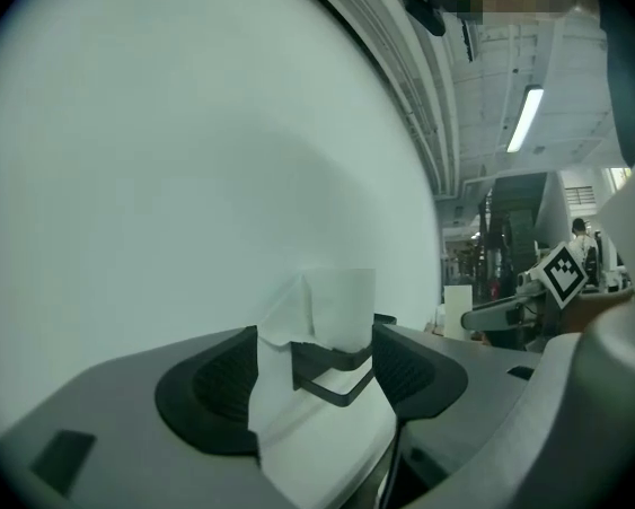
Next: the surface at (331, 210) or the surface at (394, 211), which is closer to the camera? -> surface at (331, 210)
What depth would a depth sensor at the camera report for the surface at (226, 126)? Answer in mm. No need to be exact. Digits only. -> 148
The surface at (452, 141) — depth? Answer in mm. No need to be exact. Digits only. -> 1578
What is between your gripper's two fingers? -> A white, paper-like piece and a black bracket-like frame are between your gripper's fingers.
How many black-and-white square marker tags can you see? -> Just one.
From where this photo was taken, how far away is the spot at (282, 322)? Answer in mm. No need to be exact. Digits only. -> 206
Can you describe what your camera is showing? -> Your gripper is facing a large white surface with a white, paper-like piece between its fingers, and a room with exposed ceiling pipes, a lit lamp and equipment is visible on the right.
